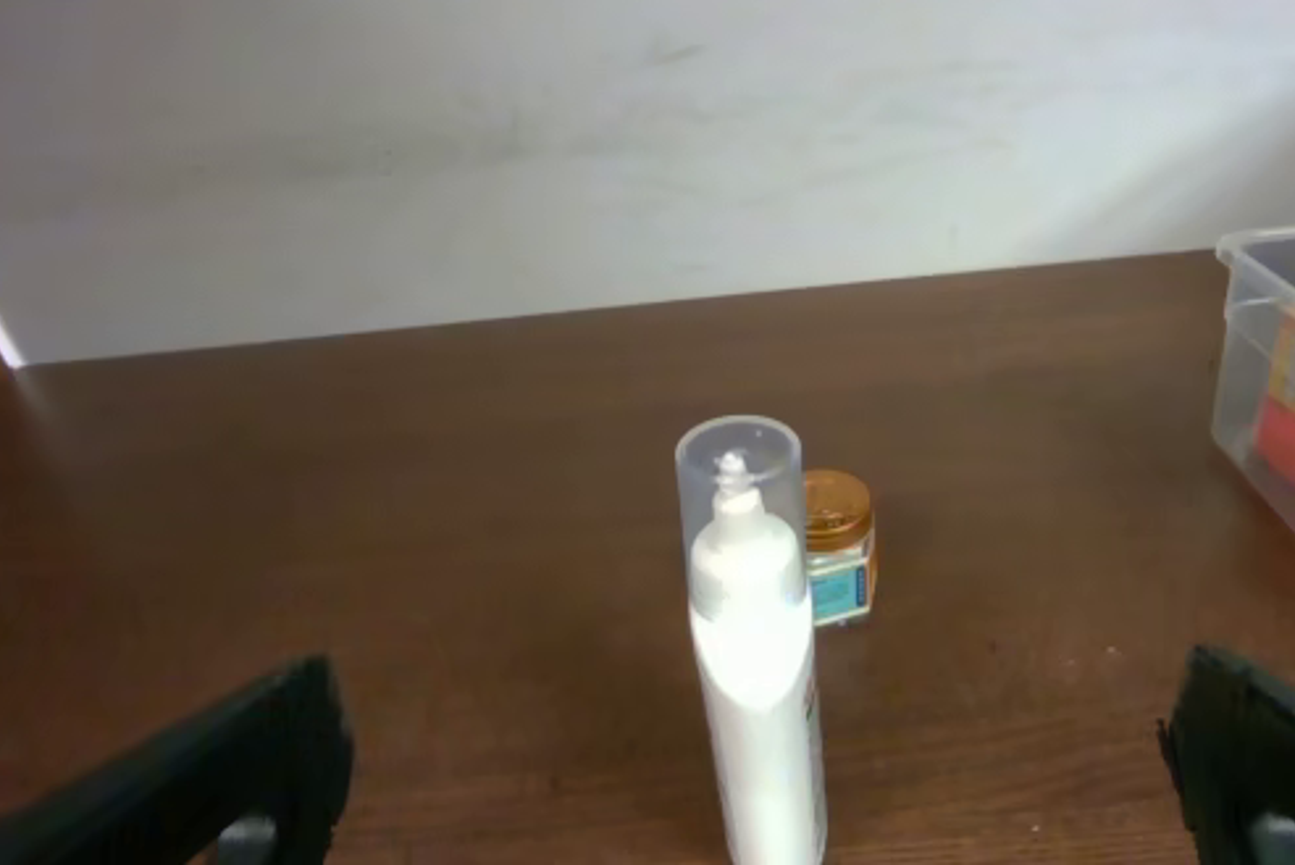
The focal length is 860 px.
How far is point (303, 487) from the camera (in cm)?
46.0
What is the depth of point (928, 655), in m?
0.318
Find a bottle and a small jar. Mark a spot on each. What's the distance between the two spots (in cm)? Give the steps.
Bottle: at (739, 453), depth ≈ 19.2 cm
Small jar: at (836, 495), depth ≈ 31.8 cm
Gap in the image plane ≈ 4.0 cm
Depth gap = 31.8 − 19.2 = 12.6 cm
Straight-line distance = √(gap in the image plane² + depth gap²) = √(4.0² + 12.6²) = 13.2 cm
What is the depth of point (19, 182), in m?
0.573
